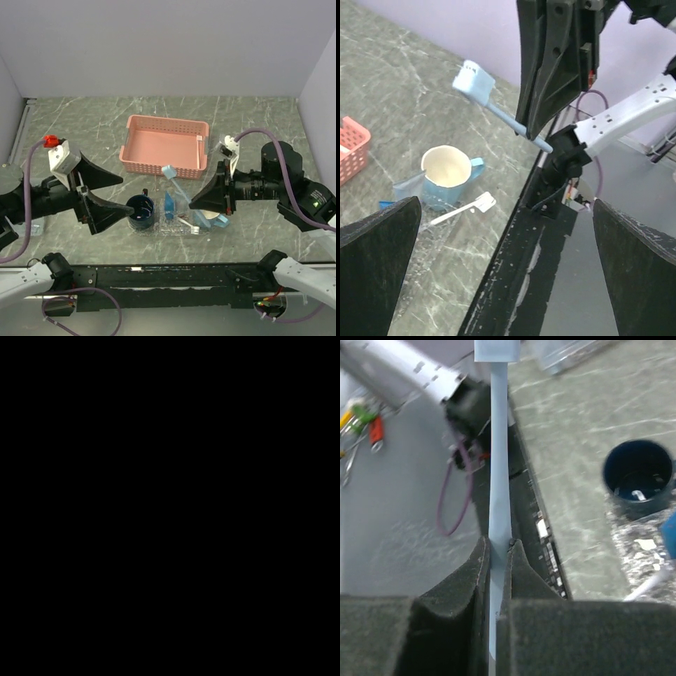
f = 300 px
Query: Order the point at (386,195) and the point at (425,290) by distance to the camera: which is closest?
Result: the point at (425,290)
Query: I'd like to know which is nearer the camera: the point at (507,65) or the held toothbrush at (475,83).
Result: the held toothbrush at (475,83)
Query: Check the photo: how much farther is the point at (431,80) than the point at (361,121)? Give it in inches. Roughly is fine. Spell it out.
Result: five inches
Query: Estimate the camera's range to the point at (639,238). Give it in inches. Roughly is fine. Spell it out.
Result: four inches
Query: What is the distance between the camera and the point at (594,47)? Give it in inches. Roughly is fine. Spell it out.
Result: eleven inches
